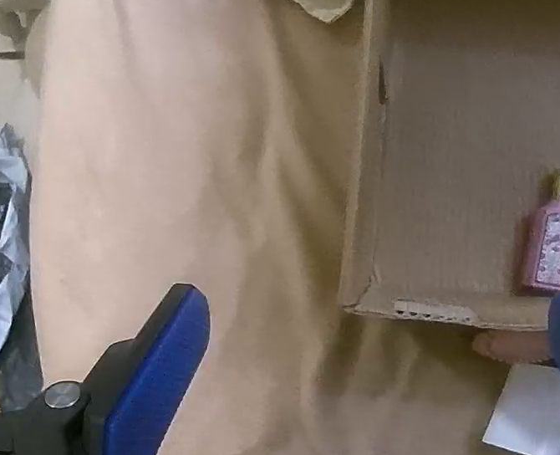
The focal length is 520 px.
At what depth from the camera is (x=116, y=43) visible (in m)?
0.31

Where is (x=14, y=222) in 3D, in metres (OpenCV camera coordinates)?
(-0.352, 0.006, 0.616)

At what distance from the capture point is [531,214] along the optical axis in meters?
0.24

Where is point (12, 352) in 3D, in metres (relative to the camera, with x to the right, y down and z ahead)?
(-0.358, 0.174, 0.604)

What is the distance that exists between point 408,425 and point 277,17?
0.773 ft

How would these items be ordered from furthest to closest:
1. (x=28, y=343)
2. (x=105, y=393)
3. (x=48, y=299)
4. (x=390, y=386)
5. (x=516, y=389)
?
(x=28, y=343) > (x=48, y=299) > (x=390, y=386) > (x=516, y=389) > (x=105, y=393)

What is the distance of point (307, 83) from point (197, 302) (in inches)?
7.54

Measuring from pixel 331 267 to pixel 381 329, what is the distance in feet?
0.13

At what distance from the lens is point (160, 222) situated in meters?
0.27

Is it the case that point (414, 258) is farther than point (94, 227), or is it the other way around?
point (94, 227)

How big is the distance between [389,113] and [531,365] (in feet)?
0.47

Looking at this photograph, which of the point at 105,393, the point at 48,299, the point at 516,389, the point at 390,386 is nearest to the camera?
the point at 105,393

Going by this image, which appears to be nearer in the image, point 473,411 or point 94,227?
point 473,411

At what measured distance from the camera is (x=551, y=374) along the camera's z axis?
0.19 m

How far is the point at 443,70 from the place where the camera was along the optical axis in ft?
0.83

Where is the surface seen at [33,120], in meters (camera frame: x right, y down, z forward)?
(-0.477, -0.181, 0.886)

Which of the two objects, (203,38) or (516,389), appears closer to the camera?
(516,389)

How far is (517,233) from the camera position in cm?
23.6

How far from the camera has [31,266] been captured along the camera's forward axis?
0.29m

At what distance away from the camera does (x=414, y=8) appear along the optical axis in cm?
25.8

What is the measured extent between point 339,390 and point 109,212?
153 mm

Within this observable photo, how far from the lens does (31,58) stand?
79.0 cm

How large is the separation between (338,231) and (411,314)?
101 mm
